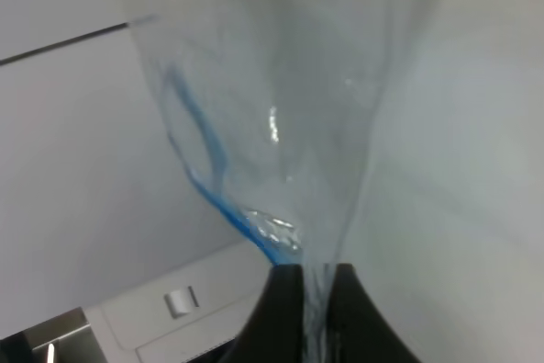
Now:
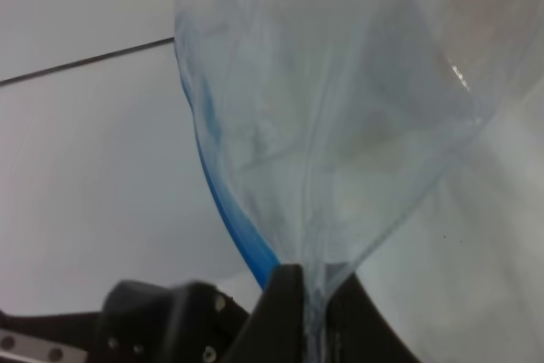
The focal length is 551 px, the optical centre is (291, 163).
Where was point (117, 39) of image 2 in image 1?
[38, 35]
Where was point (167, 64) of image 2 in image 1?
[92, 59]
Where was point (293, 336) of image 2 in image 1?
on the gripper
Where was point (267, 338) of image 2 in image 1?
on the gripper
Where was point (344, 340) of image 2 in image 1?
on the gripper
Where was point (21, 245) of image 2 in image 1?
out of view
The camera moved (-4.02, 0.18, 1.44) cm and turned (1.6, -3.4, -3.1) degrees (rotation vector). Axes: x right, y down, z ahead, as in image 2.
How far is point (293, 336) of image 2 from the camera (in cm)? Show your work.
Same point in image 1: it moves with the camera, so can't triangulate
Estimated depth: about 8.8 cm
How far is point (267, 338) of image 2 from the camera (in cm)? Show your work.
Same point in image 1: it moves with the camera, so can't triangulate
Estimated depth: about 8.7 cm
